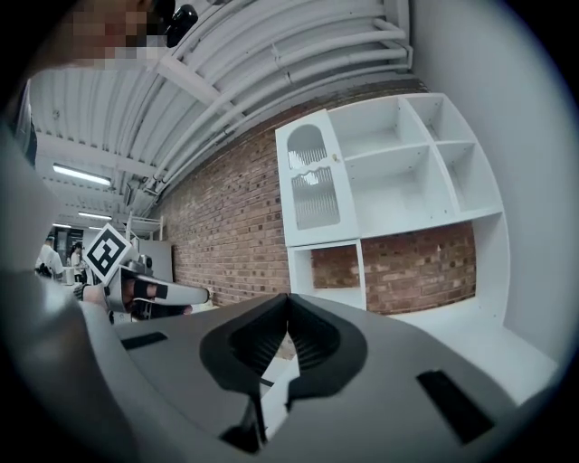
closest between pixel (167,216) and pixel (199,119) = pixel (199,119)
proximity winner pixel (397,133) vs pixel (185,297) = pixel (185,297)
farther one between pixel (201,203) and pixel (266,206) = pixel (201,203)
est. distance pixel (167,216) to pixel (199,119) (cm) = 189.1
